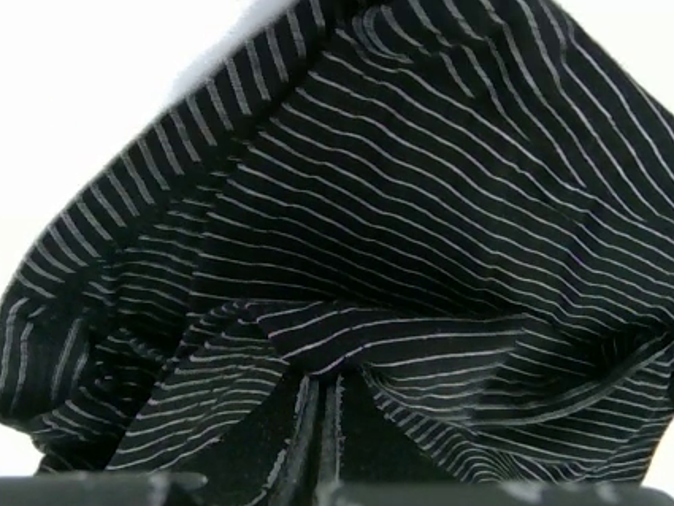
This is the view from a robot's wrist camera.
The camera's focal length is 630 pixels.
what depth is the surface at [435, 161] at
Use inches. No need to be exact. about 6 inches
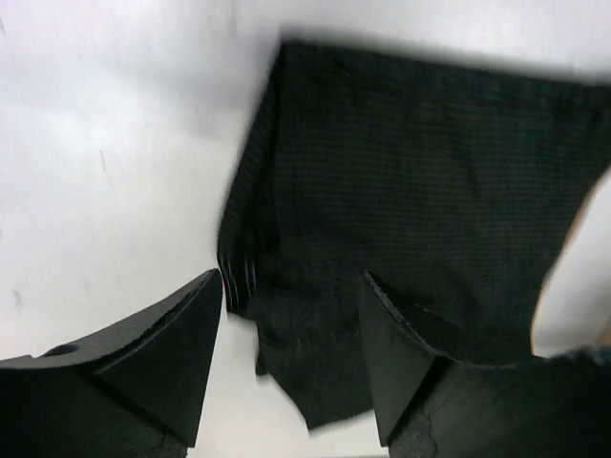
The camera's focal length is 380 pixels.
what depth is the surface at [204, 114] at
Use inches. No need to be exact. about 8 inches
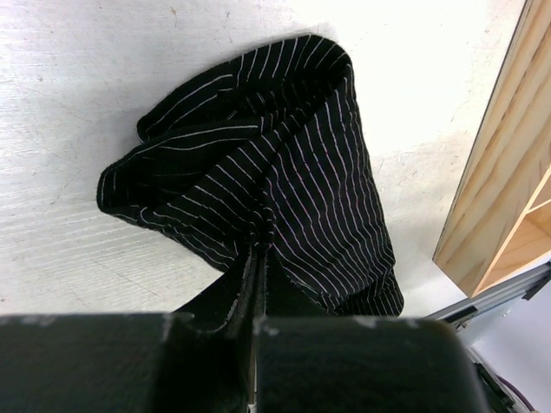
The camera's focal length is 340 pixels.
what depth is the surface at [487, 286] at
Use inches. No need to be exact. about 12 inches
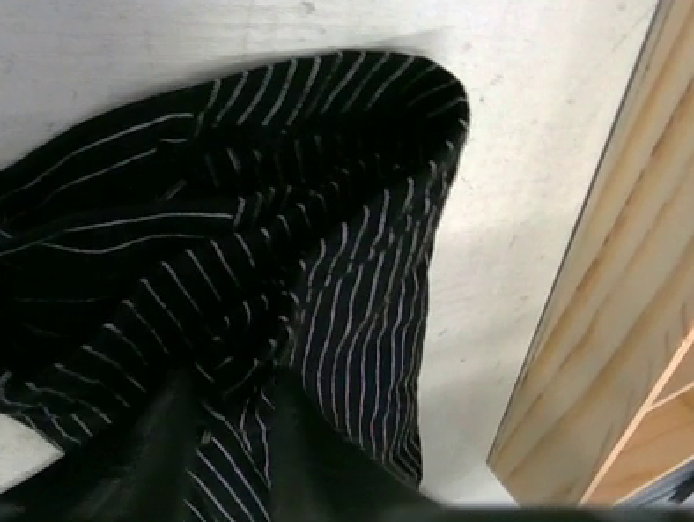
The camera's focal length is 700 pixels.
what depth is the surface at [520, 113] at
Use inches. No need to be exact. about 7 inches
